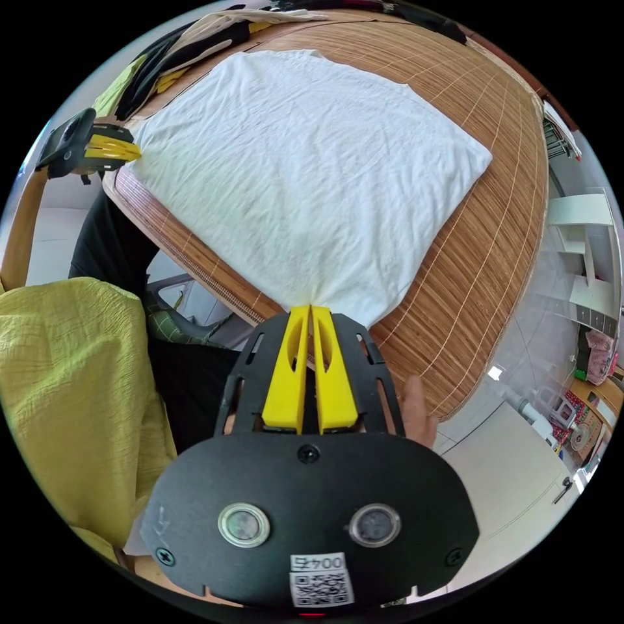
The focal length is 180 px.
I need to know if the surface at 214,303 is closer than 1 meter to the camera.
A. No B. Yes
B. Yes
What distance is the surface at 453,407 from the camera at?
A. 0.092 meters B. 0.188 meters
B. 0.188 meters
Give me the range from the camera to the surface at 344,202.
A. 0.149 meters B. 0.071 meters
A. 0.149 meters
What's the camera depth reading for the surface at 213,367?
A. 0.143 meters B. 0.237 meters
B. 0.237 meters
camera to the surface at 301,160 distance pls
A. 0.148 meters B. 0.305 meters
A. 0.148 meters
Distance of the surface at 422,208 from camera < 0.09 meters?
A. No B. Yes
A. No
